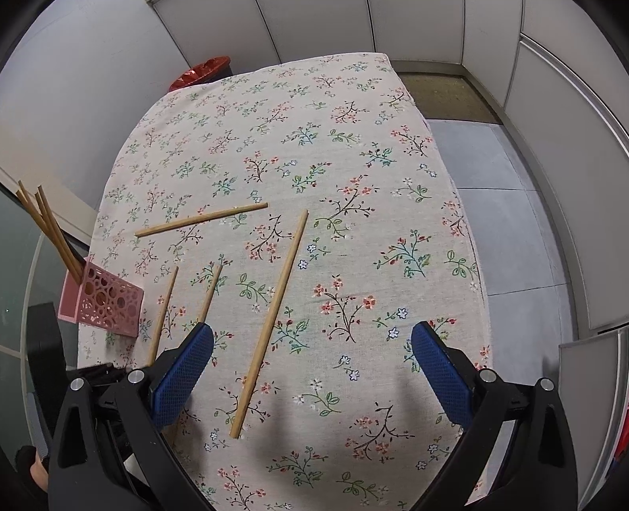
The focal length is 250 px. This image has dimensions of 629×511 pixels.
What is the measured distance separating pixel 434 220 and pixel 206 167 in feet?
1.026

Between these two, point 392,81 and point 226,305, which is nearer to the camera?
point 226,305

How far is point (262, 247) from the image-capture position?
0.244 m

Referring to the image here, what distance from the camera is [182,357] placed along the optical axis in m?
0.079

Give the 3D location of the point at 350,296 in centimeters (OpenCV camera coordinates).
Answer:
(3.0, 3.4, 20.3)

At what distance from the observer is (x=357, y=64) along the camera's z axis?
35.3 centimetres

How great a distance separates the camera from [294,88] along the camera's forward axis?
13.98 inches

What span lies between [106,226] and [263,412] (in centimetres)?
44.4

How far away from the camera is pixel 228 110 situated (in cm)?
37.6

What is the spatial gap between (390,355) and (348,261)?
0.291 ft

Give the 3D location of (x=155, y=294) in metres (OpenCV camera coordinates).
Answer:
(-0.198, 0.049, 0.257)

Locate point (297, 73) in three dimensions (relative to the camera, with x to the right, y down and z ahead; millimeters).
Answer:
(-32, -349, 375)

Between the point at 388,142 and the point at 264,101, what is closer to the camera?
the point at 388,142

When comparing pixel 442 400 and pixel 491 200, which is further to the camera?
pixel 491 200

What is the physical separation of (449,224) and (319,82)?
0.326 metres

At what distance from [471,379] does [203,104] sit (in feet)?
1.947

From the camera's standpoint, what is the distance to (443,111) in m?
0.677

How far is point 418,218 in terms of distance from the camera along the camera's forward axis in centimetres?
21.5

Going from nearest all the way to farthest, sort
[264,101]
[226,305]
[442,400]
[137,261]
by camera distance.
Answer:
1. [442,400]
2. [226,305]
3. [137,261]
4. [264,101]

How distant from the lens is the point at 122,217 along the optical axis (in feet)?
1.115

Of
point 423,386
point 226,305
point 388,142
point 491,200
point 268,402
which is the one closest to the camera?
point 423,386

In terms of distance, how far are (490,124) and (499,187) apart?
0.309 metres

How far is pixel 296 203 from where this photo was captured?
25.7cm
